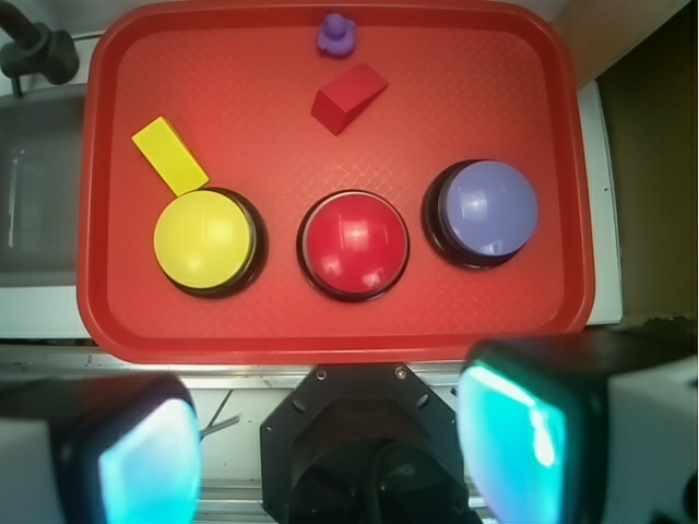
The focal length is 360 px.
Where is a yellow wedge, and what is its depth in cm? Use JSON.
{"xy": [168, 155], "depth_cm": 27.7}
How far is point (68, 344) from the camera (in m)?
0.297
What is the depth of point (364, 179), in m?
0.297
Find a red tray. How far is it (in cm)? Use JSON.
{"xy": [568, 197], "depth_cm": 29.1}
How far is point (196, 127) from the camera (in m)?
0.298
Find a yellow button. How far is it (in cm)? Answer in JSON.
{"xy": [205, 240], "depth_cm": 25.2}
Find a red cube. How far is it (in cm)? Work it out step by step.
Location: (347, 97)
Endpoints: (319, 121), (371, 69)
Size in the image = √((371 − 319)² + (121 − 69)²) = 74 px
Physical size ≈ 6.3 cm
Distance from the camera = focal length × physical size / size in the image = 360 × 6.3 / 74 = 30.6 cm
